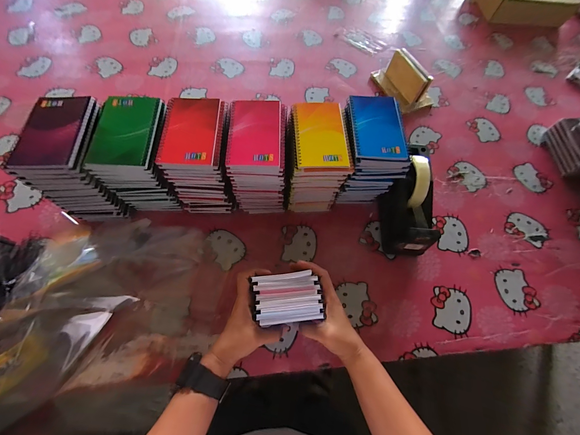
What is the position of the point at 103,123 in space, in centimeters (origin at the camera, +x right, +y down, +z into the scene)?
(-27.7, -14.1, 37.2)

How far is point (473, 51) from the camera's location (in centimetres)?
79.0

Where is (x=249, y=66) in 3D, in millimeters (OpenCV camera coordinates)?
(-113, -421, 695)

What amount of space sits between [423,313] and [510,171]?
428mm

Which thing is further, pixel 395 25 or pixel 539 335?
pixel 395 25

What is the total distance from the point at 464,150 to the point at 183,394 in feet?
2.445

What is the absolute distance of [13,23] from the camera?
0.702 meters

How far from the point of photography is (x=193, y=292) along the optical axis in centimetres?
44.8

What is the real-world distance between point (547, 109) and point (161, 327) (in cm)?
108.0

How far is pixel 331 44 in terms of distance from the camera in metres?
0.753

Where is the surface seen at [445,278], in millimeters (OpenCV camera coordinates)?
(301, 118, 483)

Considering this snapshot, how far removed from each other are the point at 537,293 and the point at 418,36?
2.590ft

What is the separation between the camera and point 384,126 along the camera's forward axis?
41.6 centimetres

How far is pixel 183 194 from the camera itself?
0.449m

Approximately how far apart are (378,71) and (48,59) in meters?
0.883

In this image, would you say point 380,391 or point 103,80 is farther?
point 103,80

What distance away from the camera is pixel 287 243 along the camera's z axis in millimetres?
492

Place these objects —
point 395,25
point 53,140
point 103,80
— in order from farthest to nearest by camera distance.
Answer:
point 395,25 → point 103,80 → point 53,140

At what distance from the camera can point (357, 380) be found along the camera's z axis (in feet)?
1.077

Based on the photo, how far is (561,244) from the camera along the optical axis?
52.6 centimetres

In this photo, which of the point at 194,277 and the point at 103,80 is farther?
the point at 103,80

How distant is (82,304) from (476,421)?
1.471 metres

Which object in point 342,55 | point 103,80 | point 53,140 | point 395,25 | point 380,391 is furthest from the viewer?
point 395,25
